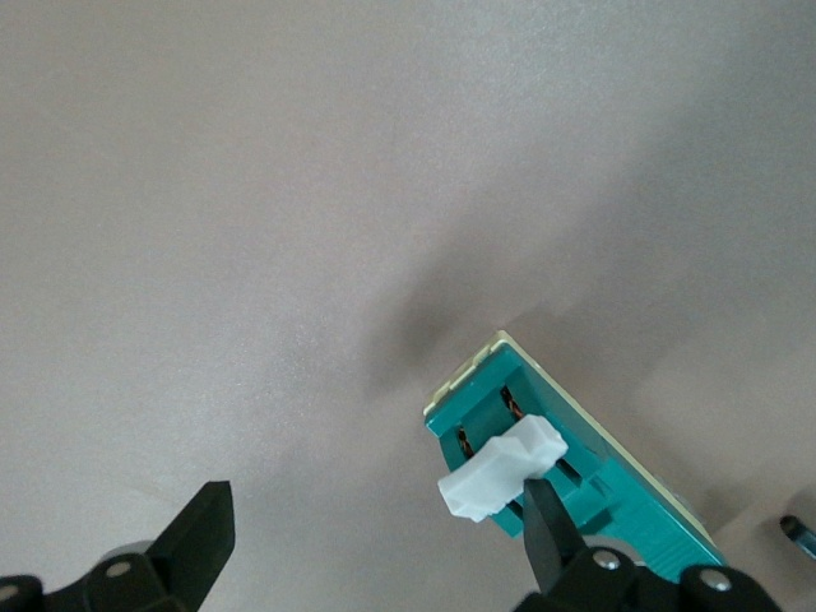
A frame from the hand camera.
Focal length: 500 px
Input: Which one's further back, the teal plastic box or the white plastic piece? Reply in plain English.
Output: The teal plastic box is farther.
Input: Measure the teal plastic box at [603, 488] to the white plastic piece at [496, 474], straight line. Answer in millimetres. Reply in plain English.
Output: Around 49 millimetres.
